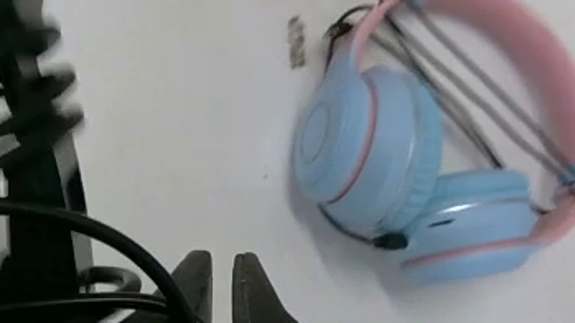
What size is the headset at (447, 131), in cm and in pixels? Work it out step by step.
Physical span ≈ 16.3 cm
Edge pixels: (356, 28), (548, 244)
Apparent span = sqrt((548 - 356)^2 + (244 - 28)^2) = 289 px
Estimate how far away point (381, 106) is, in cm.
30.9
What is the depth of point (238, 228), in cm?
35.3
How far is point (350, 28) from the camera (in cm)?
36.2
